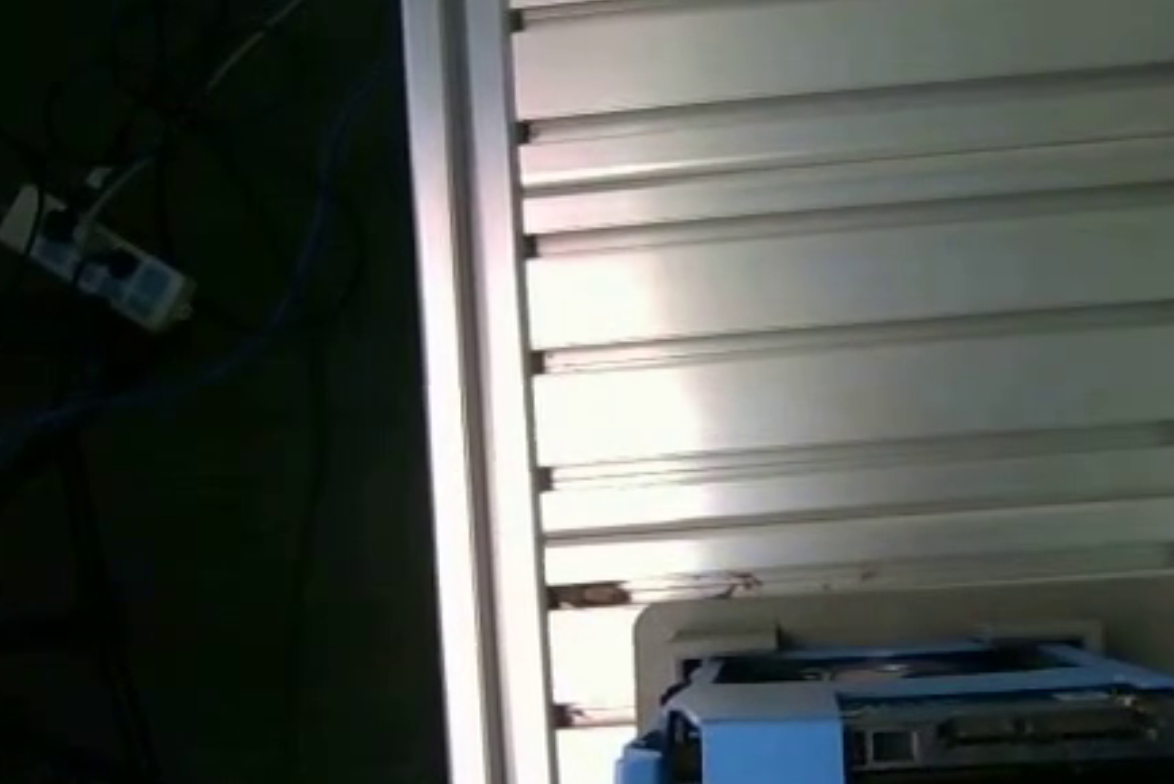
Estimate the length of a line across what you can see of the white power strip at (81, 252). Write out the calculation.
Physical size: about 24.4 cm
Opposite edges: (8, 209), (187, 316)
Size in pixels = sqrt((187 - 8)^2 + (316 - 209)^2) = 209 px
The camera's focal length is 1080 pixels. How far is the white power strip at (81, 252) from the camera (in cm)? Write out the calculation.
Distance = focal length * physical size / size in pixels = 1080 * 24.4 / 209 = 126.1 cm
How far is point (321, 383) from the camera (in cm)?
121.3
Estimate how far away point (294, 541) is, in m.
1.21
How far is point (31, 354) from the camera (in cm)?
121.8
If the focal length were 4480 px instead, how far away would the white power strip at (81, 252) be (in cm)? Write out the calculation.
Distance = focal length * physical size / size in pixels = 4480 * 24.4 / 209 = 523.0 cm
